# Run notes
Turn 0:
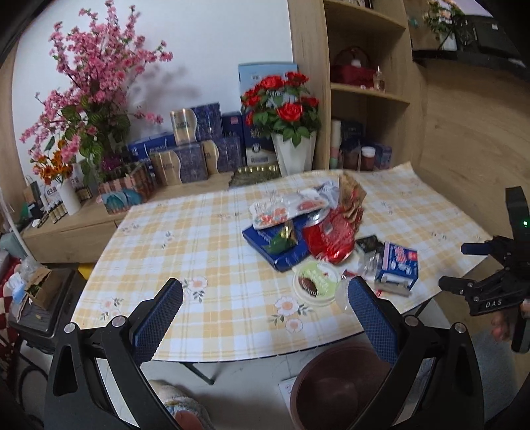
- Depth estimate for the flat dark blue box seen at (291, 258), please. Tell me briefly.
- Estimated at 359 millimetres.
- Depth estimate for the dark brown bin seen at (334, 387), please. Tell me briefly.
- 437 millimetres.
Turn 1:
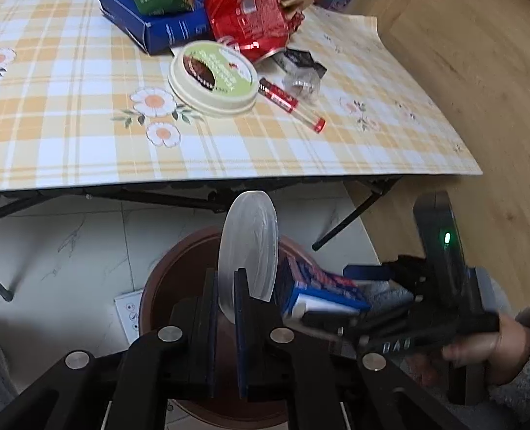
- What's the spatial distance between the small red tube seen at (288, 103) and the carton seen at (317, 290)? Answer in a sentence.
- It's about 185 millimetres.
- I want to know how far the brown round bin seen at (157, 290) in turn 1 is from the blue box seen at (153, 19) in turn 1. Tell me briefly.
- Best guess: 281 millimetres.
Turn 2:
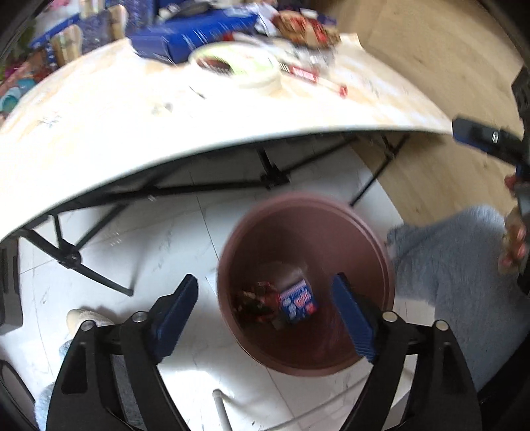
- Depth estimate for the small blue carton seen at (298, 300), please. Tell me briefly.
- 447 millimetres, roughly.
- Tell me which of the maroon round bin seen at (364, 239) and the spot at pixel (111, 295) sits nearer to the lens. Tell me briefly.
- the maroon round bin seen at (364, 239)
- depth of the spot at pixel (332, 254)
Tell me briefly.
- Depth: 389 millimetres.
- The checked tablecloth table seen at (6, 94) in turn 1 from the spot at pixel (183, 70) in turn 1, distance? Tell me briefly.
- 156 millimetres or so.
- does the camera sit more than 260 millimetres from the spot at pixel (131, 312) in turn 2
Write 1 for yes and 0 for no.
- 1
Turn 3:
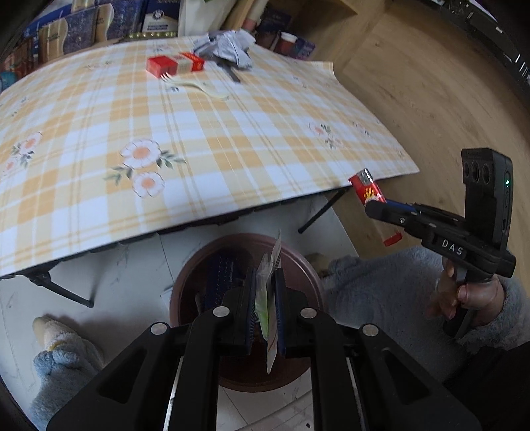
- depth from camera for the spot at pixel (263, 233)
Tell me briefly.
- Roughly 764 millimetres.
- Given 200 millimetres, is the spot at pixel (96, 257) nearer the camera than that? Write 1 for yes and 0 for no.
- 0
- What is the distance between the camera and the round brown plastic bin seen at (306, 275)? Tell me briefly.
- Estimated at 355 millimetres.
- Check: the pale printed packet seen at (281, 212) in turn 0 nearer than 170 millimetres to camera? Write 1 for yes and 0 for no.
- 0
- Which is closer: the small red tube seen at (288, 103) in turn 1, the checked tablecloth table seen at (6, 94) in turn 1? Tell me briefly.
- The checked tablecloth table, by the look of it.
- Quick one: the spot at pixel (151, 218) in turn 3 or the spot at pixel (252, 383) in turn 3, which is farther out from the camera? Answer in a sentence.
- The spot at pixel (252, 383) in turn 3 is the more distant one.
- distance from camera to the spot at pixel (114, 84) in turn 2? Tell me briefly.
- Roughly 141 millimetres.
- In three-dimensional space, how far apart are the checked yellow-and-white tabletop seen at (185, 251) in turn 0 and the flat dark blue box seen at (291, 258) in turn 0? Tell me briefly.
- Around 243 millimetres.
